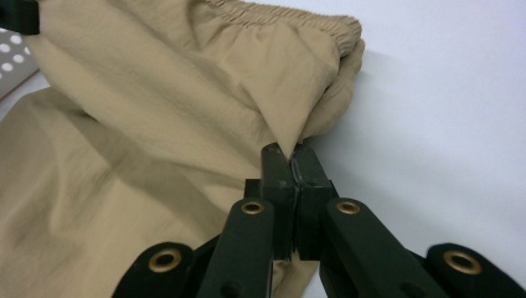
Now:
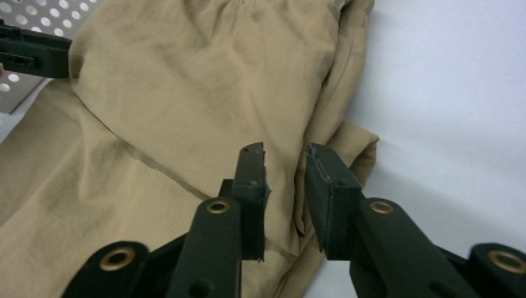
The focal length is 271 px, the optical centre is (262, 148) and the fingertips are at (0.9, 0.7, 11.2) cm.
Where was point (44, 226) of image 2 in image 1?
[10, 261]
